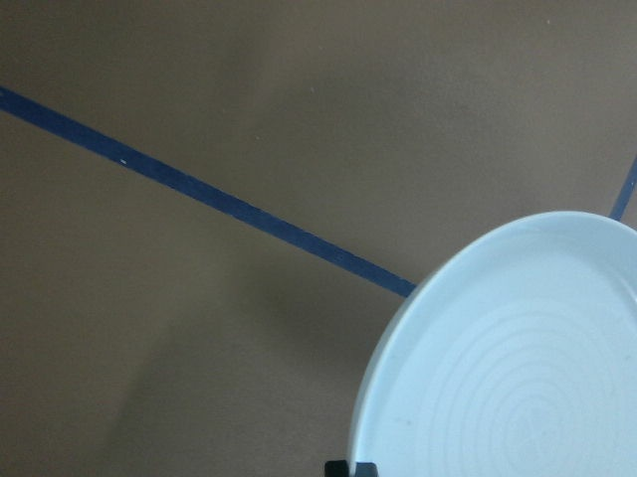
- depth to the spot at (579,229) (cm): 19.1
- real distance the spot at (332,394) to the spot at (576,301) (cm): 13.8
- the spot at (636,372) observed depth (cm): 21.5
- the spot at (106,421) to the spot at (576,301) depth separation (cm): 3.1
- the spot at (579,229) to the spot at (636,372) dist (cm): 8.1
